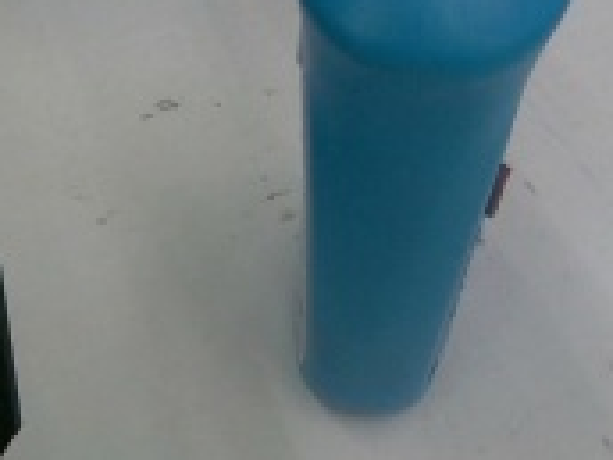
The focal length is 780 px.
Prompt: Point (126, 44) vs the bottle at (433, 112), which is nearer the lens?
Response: The nearer one is the bottle at (433, 112).

